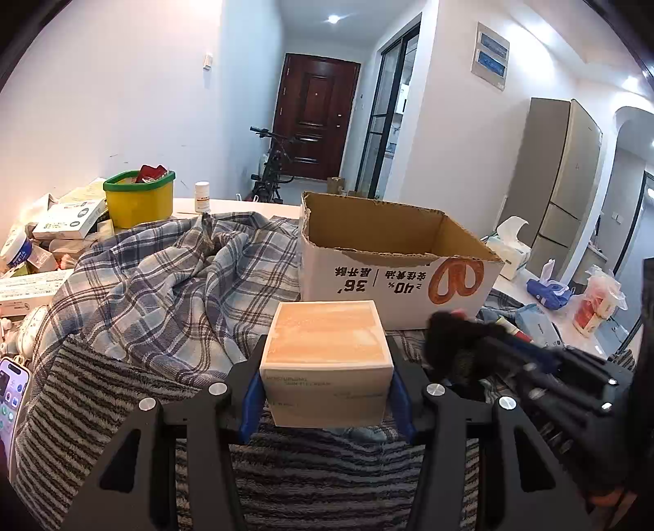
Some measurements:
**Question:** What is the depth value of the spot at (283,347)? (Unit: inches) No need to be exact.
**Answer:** The spot at (283,347) sits about 4 inches away.

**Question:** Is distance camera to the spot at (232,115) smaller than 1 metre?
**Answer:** No

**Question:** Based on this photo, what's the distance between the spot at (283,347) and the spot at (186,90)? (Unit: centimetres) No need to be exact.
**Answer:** It's about 127 centimetres.

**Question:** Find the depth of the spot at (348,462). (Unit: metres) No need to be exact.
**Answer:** Its depth is about 0.11 metres.

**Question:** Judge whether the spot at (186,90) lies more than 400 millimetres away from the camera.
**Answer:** Yes

